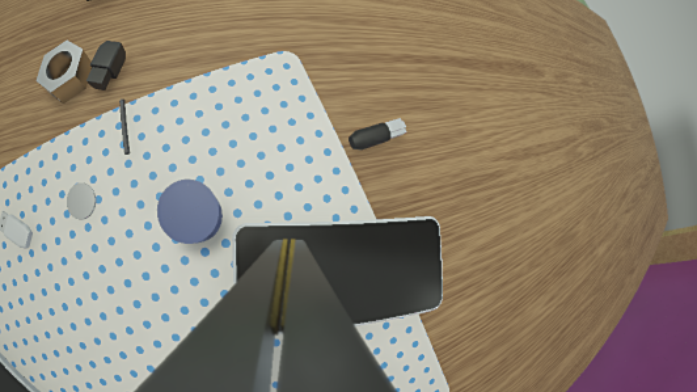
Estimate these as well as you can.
On the wrist cam picture, the phone at x=360, y=262 is away from where the fingers aim, vertically, by 0.071 m down.
The alignment correction needed for the plug at x=15, y=230 in the gripper's own frame is 0.200 m to the left and 0.032 m down.
Measured against the claw, the phone at x=360, y=262 lies right.
